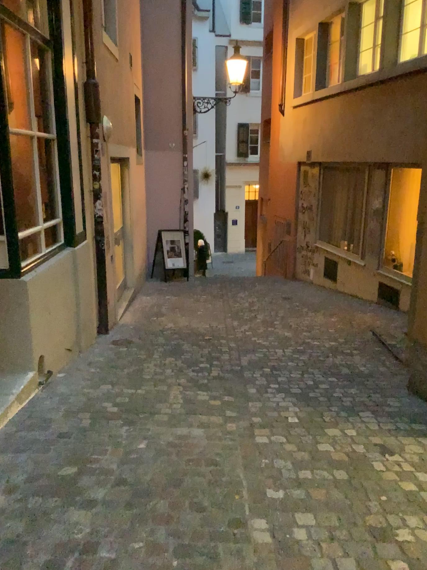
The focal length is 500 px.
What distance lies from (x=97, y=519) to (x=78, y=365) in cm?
234

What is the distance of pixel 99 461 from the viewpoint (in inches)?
106

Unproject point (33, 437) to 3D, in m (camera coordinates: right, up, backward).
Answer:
(-1.06, -0.90, -2.93)

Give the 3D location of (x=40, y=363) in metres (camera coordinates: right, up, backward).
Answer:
(-1.35, -0.61, -3.89)

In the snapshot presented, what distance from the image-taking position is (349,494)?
250 centimetres

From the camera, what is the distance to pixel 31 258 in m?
3.85

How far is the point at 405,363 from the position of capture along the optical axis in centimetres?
461

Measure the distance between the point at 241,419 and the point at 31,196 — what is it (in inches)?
89.9

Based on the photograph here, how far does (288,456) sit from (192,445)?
1.85 feet

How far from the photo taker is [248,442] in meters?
3.03

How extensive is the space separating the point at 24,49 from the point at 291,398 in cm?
327

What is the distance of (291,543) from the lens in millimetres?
2116

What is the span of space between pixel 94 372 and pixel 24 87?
231cm

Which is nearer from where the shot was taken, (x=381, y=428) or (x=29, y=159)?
(x=381, y=428)

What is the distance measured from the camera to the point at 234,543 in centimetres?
210

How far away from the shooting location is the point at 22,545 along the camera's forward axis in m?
2.00

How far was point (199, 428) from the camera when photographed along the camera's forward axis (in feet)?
10.5

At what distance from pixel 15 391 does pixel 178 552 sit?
6.33ft

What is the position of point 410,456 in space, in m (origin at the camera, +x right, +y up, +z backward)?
(1.13, -0.98, -2.87)
